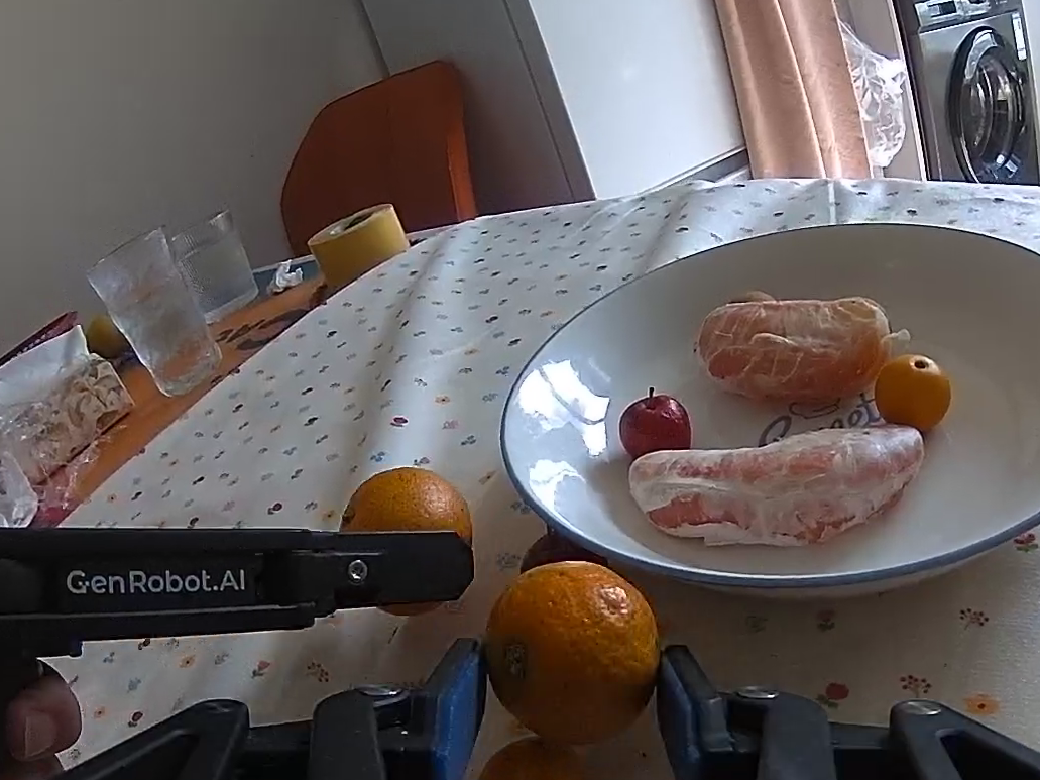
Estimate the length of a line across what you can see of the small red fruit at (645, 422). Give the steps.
Physical size ≈ 2.3 cm
Edges: (620, 428), (687, 414)
Size in the image = √((687 - 620)² + (428 - 414)²) = 68 px
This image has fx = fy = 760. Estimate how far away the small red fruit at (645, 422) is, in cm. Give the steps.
Depth = focal length · physical size / size in the image = 760 · 2.3 / 68 = 25.7 cm
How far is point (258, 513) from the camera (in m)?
0.33
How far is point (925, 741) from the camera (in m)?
0.08
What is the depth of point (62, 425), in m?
0.51
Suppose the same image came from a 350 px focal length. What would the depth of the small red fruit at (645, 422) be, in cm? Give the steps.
Depth = focal length · physical size / size in the image = 350 · 2.3 / 68 = 11.8 cm
